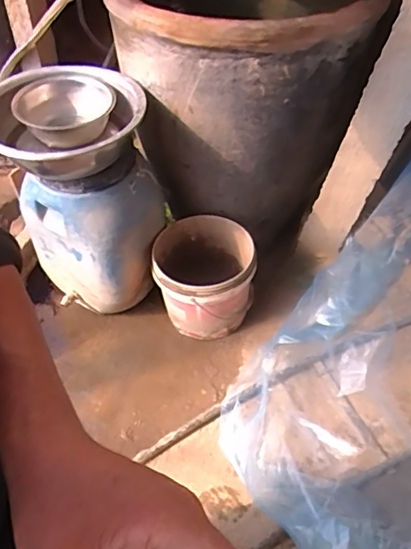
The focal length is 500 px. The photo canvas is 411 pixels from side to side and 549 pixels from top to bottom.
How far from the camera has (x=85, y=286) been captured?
1.603m

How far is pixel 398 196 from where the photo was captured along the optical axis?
4.600ft

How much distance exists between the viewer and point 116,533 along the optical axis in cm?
22.1

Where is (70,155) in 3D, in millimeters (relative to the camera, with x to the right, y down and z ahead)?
(-335, -295, 1236)

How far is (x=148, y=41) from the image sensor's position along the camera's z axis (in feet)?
4.148

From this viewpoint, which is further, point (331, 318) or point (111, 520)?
point (331, 318)

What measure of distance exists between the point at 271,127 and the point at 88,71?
1.894 ft

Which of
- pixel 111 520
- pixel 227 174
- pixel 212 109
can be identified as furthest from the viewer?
pixel 227 174

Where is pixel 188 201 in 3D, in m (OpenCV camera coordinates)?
(-0.056, -0.238, 1.635)

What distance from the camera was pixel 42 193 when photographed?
1.376 metres

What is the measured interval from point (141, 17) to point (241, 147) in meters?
0.413

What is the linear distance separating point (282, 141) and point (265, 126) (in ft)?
0.547

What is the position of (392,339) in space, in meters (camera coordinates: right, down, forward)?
(0.552, 0.193, 1.479)

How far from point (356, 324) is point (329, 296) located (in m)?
0.120

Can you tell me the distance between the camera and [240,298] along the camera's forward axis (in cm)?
150.6

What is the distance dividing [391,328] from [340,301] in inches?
6.49

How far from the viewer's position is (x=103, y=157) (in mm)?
1349

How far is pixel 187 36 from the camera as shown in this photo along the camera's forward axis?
120.5 centimetres

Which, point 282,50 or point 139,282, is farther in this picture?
point 139,282

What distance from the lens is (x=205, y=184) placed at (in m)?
1.543

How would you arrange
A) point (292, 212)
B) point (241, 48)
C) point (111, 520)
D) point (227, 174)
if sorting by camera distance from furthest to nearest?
1. point (292, 212)
2. point (227, 174)
3. point (241, 48)
4. point (111, 520)

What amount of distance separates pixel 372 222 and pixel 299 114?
1.338ft
